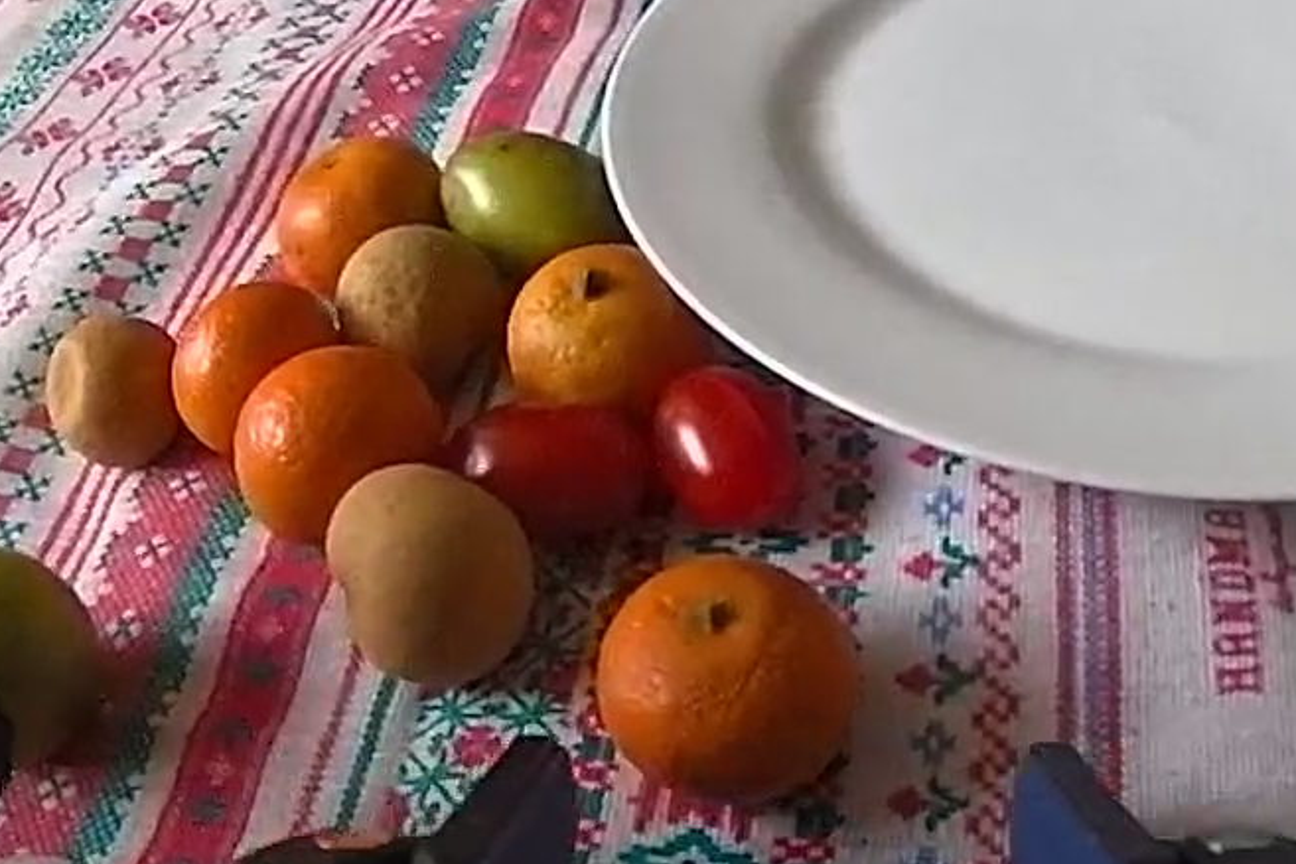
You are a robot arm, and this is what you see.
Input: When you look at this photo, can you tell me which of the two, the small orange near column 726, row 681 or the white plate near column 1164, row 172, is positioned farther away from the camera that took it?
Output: the white plate
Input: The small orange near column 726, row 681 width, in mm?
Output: about 31 millimetres
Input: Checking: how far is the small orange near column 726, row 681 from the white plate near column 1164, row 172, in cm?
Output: about 13.6 centimetres
